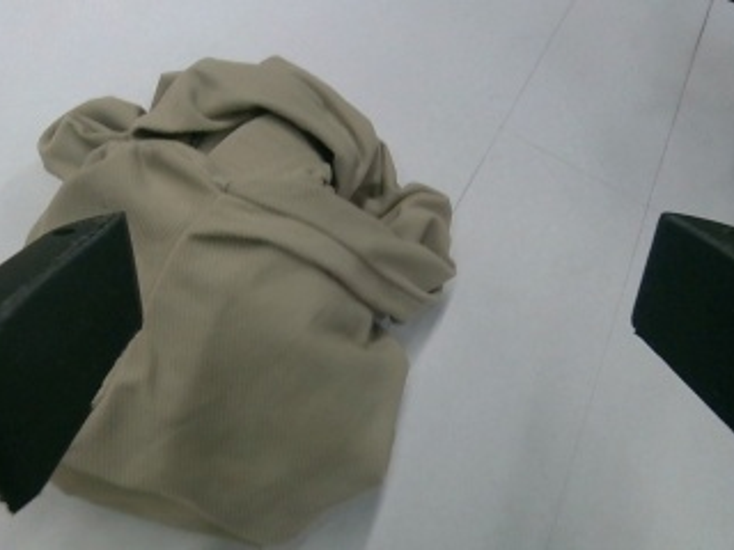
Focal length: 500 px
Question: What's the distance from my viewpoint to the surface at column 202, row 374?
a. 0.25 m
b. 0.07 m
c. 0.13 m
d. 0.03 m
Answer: c. 0.13 m

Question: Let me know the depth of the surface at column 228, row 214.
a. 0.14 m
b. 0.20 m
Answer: a. 0.14 m

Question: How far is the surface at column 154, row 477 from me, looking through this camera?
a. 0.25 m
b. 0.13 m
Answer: b. 0.13 m

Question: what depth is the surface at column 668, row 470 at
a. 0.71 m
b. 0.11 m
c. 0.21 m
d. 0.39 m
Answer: c. 0.21 m

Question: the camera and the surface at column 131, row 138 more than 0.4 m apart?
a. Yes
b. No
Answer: b. No

